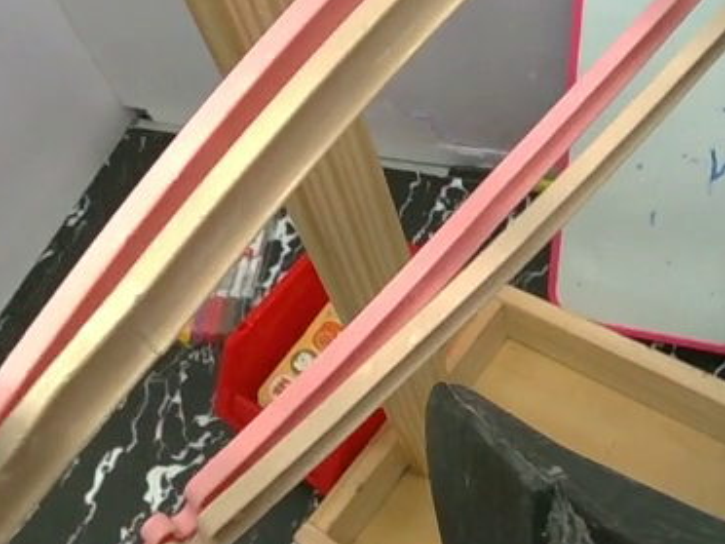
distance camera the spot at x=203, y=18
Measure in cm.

It's 27.5 centimeters away.

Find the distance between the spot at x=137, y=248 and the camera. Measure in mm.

Approximately 143 millimeters.

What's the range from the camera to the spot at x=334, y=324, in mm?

Maybe 651 millimeters.

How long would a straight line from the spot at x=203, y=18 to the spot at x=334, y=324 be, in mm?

Roughly 397 millimeters.

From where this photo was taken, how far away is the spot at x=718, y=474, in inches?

Roughly 22.2 inches.

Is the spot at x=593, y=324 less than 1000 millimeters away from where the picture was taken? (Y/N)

Y

